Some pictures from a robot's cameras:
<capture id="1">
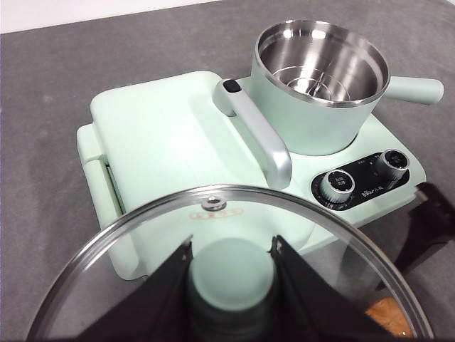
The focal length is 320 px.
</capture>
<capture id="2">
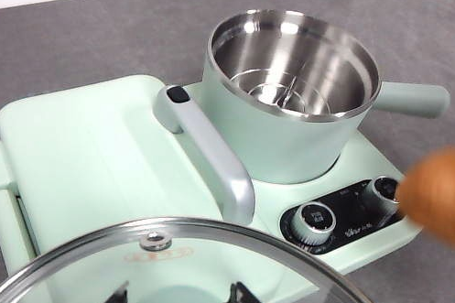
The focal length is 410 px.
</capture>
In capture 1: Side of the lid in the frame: left.
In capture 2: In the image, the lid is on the left.
